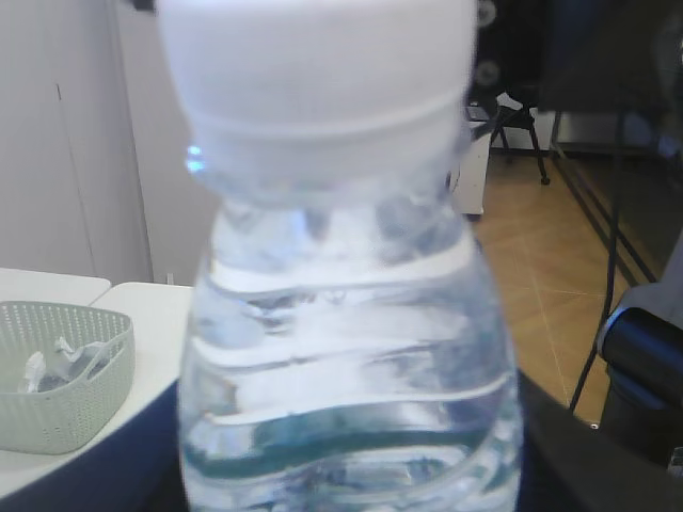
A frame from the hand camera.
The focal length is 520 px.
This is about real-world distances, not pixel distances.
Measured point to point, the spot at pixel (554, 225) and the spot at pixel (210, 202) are 2.06 m apart.
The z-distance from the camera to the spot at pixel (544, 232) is 3.02 m.
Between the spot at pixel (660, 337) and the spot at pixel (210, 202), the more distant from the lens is the spot at pixel (210, 202).
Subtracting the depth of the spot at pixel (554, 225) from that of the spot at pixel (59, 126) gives -1.57 m.
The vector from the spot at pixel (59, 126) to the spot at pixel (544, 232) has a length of 2.50 m.
